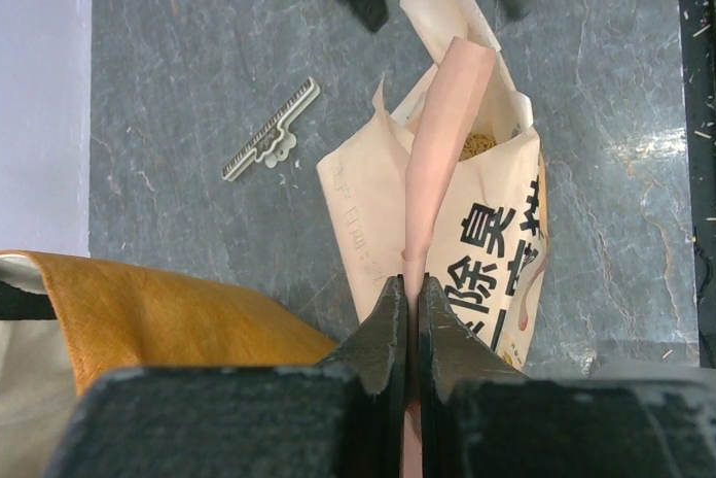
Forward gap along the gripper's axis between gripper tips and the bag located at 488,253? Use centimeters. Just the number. 2.8
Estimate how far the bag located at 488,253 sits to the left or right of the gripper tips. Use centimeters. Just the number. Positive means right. +2.9
